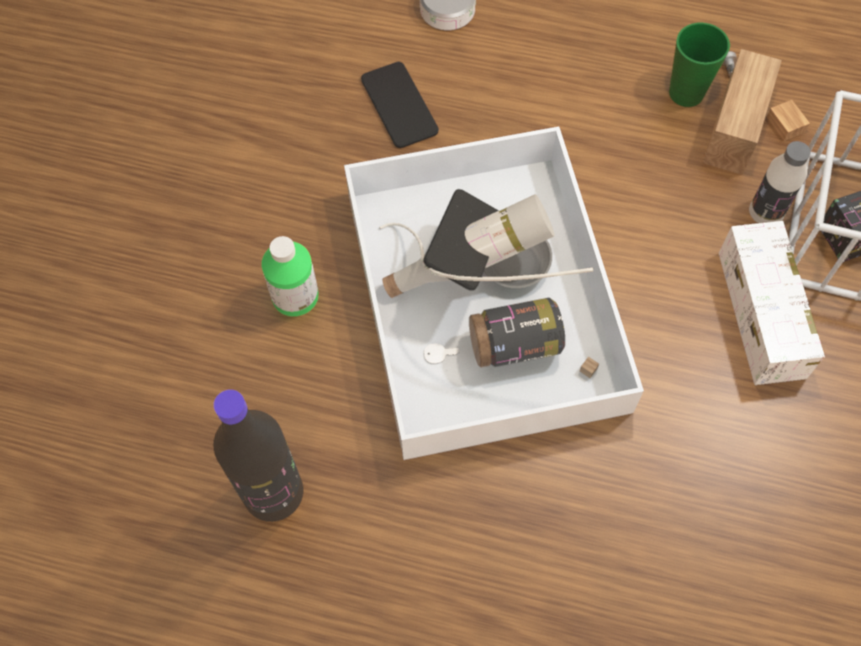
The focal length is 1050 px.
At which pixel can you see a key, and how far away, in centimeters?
[438, 353], 138.1 centimeters

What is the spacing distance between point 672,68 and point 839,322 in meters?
0.43

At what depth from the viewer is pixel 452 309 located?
141.2 centimetres

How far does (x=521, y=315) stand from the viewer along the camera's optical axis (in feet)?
4.35

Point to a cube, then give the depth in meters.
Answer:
[588,367], 1.356 meters

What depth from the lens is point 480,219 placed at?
136.6cm

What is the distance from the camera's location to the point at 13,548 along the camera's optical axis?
50.45 inches

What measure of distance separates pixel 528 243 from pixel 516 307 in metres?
0.08

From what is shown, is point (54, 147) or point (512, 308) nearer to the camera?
point (512, 308)

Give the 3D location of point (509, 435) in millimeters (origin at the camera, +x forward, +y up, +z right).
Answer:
(1326, -141, 99)

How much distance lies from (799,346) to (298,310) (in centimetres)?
64.1

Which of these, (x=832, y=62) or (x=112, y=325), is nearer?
(x=112, y=325)

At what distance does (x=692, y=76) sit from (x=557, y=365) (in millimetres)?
462

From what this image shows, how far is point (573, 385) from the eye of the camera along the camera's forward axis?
1364 mm

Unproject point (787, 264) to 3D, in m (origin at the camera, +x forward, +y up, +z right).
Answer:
(1.359, 0.075, 0.460)

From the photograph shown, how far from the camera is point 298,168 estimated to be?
1515 mm

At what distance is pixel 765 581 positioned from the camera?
1.26 m

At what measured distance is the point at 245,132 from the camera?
154.3 cm

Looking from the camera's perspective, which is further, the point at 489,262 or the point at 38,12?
the point at 38,12
